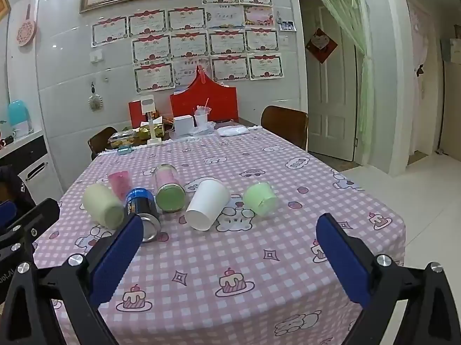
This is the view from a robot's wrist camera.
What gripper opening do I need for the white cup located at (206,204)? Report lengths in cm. 6.2
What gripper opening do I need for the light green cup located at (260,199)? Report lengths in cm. 6.0
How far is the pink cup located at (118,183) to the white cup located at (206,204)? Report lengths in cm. 25.8
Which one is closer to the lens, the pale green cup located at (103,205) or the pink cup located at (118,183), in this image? pale green cup
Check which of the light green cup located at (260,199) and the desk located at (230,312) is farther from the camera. light green cup
